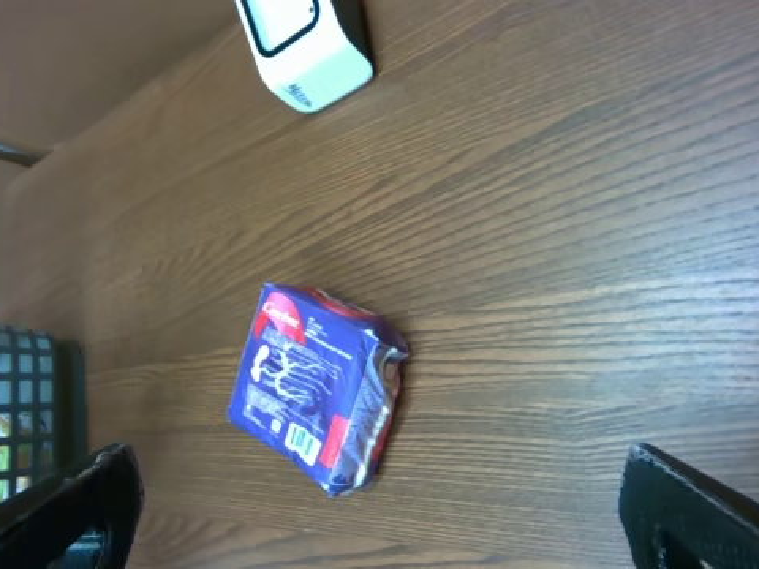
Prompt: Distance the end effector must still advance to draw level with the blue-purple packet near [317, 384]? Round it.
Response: Approximately 23 centimeters.

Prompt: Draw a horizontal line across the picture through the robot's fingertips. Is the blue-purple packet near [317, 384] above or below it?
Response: The blue-purple packet near [317, 384] appears above the robot's fingertips in the picture.

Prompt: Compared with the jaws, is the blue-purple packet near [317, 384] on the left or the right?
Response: The blue-purple packet near [317, 384]? left.

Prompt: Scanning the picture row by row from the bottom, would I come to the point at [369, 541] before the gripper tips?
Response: Yes.

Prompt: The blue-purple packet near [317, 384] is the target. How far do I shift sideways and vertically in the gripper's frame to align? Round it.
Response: Move the gripper 4 centimeters to the left and 14 centimeters down.

